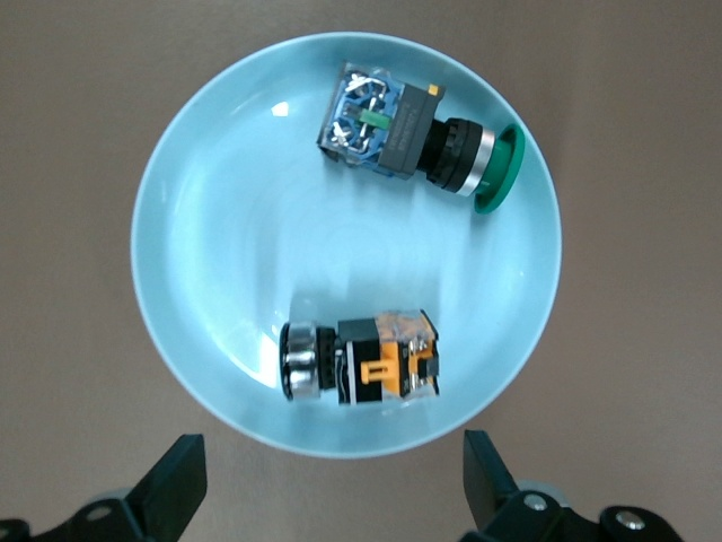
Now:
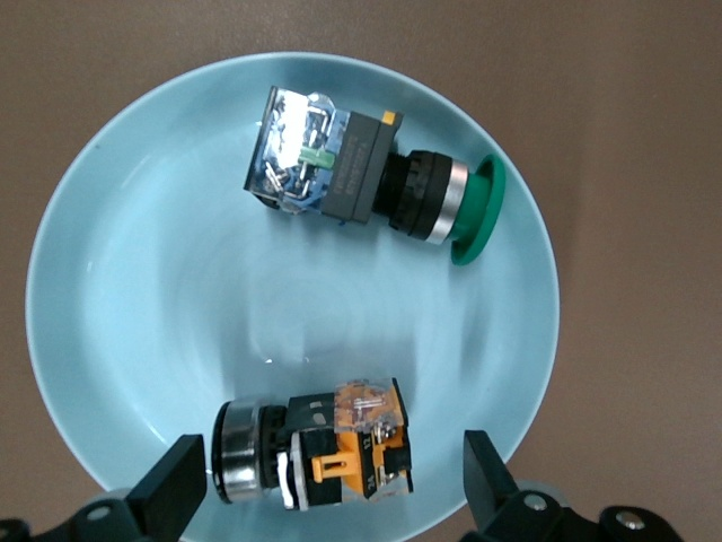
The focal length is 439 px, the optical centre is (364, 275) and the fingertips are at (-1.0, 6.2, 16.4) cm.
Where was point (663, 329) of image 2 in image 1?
[643, 278]
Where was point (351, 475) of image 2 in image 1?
[390, 379]
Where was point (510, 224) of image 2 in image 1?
[524, 183]
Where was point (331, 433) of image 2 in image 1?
[377, 343]
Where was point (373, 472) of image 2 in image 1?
[408, 377]
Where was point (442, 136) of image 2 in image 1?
[473, 106]
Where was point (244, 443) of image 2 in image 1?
[305, 352]
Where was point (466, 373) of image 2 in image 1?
[481, 308]
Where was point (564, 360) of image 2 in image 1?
[561, 303]
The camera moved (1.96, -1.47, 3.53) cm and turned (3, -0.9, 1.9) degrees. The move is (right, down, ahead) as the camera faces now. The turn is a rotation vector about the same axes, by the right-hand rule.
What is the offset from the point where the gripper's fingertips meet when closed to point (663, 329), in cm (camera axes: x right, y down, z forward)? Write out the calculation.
Same point in image 1: (643, 278)
Lens distortion: small
With the camera's turn undone = (643, 278) rotated by (-3, 0.9, -1.9) degrees = (653, 292)
Parallax in y = 292 - 329 = -37 px
Pixels from centre = 292 - 275 = 17 px
Depth = (focal length · move down - pixels from centre · move ahead) / parallax = (439 · (-1.47) - 17 · 3.53) / (-37) = (-645.33 - 60.01) / (-37) = -705.34 / (-37) = 19.1 cm
Right of the camera ≈ 13.2 cm
Down from the camera ≈ 2.3 cm
From the fingertips = (right, down, depth) - fingertips = (13.2, 2.3, 19.1) - (-1.0, 6.2, 16.4) = (14.2, -3.9, 2.7) cm
Between the fingers? no
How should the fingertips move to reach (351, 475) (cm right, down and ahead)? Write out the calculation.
Same point in image 1: (390, 379)
Lens distortion: small
With the camera's turn undone = (390, 379) rotated by (-3, 0.9, -1.9) degrees = (401, 403)
Parallax in y = 403 - 475 = -72 px
Pixels from centre = 403 - 275 = 128 px
Depth = (focal length · move down - pixels from centre · move ahead) / parallax = (439 · (-1.47) - 128 · 3.53) / (-72) = (-645.33 - 451.84) / (-72) = -1097.17 / (-72) = 15.2 cm
Right of the camera = (x - centre x) · depth / focal length = (351 - 364) · 15.2 / 439 = -0.5 cm
Down from the camera = (y - centre y) · depth / focal length = (475 - 275) · 15.2 / 439 = 6.9 cm
From the fingertips = (right, down, depth) - fingertips = (-0.5, 6.9, 15.2) - (-1.0, 6.2, 16.4) = (0.5, 0.7, -1.2) cm
Between the fingers? yes
